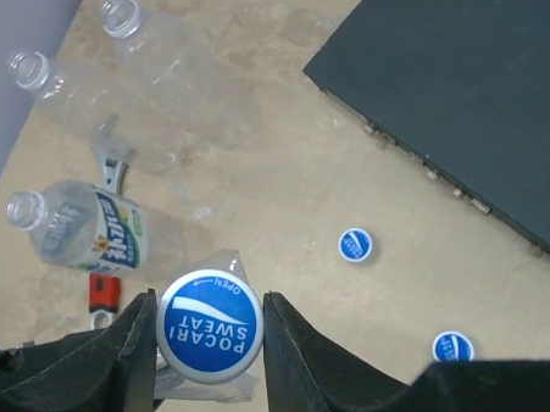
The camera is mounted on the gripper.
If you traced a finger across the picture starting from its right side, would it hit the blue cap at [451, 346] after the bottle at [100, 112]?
no

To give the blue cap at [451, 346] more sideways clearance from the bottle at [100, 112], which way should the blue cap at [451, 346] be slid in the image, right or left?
right

